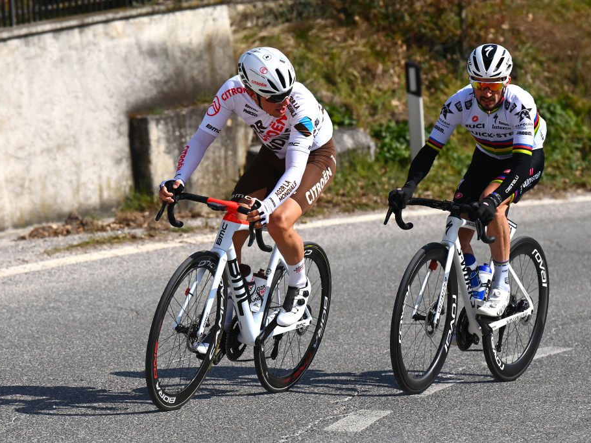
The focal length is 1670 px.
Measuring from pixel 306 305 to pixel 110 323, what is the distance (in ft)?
8.53

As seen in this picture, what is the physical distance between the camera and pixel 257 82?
9.34 metres

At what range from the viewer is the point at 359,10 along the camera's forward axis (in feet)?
96.0

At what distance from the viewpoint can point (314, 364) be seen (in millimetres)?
11298

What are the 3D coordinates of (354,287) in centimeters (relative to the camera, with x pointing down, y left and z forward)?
(58, -52, 1469)

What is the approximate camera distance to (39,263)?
51.2ft

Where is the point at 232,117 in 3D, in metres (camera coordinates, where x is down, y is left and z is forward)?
(-1.30, 0.79, 20.89)

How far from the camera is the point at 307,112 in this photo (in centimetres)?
988

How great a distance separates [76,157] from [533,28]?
1338 cm

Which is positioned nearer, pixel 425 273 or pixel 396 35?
pixel 425 273

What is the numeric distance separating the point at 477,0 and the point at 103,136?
35.4ft

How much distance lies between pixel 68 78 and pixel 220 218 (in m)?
2.37

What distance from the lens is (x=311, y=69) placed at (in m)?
25.8

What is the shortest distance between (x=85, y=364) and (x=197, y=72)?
1071 centimetres

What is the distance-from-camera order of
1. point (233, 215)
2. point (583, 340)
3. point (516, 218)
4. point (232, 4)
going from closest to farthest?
point (233, 215) → point (583, 340) → point (516, 218) → point (232, 4)

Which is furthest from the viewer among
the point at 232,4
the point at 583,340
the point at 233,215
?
the point at 232,4

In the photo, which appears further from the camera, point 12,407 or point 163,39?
point 163,39

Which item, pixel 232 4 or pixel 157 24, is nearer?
pixel 157 24

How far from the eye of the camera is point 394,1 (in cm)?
2926

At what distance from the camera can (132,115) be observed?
787 inches

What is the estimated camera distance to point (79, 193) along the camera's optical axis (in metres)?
19.4

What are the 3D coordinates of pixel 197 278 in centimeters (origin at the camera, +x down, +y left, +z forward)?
(32, 54, 925)

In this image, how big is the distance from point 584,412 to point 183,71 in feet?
39.8
